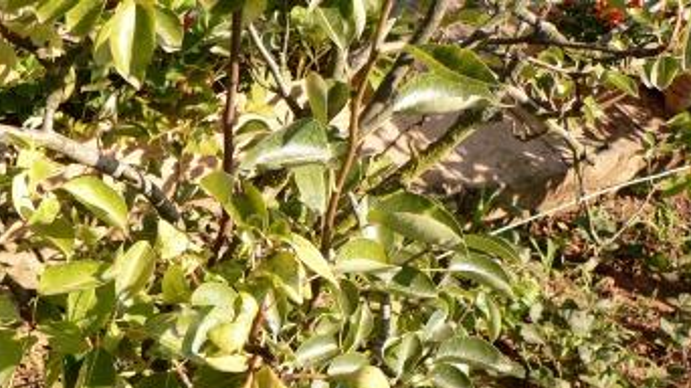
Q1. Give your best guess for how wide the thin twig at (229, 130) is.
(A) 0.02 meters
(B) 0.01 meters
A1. (B) 0.01 meters

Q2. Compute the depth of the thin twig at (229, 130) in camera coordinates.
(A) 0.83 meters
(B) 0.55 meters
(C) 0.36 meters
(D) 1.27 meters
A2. (D) 1.27 meters

